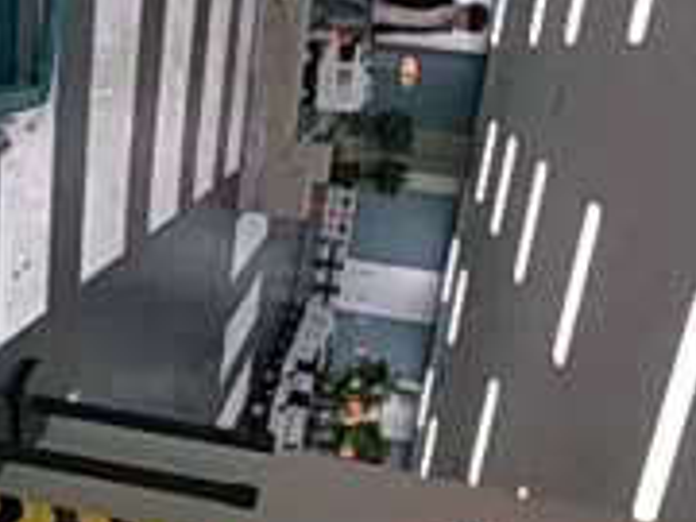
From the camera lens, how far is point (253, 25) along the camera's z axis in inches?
243.62

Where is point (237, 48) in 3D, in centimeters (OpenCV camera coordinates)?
(-75.8, -143.2, 566.7)

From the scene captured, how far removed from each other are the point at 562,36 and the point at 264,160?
368.8 centimetres

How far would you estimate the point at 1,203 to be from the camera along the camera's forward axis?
2410mm

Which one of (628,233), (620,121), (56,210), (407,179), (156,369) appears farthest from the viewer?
(407,179)

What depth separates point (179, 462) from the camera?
3.163 meters

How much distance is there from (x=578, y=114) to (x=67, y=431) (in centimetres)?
574.4

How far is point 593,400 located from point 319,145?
12.891 ft

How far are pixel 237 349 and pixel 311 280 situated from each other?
688.3cm

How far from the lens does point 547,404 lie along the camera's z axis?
677.5cm

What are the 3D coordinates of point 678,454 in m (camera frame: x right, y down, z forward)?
(1.530, 0.918, 4.173)

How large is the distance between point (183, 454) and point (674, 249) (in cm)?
294.8

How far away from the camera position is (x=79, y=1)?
9.127 ft

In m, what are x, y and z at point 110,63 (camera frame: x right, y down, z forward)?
(-0.928, -0.769, 3.196)

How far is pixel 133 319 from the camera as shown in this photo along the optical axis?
13.525 feet

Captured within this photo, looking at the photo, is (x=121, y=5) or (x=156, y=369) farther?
(x=156, y=369)

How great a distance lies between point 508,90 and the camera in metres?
12.045

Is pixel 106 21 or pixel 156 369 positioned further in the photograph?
pixel 156 369

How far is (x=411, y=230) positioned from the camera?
14.918 meters

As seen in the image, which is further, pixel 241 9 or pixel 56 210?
pixel 241 9

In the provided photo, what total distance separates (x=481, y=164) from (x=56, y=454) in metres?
11.539

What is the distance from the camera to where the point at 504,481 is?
774.3cm

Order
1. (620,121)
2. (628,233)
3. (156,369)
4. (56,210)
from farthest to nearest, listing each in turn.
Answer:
(620,121) → (628,233) → (156,369) → (56,210)
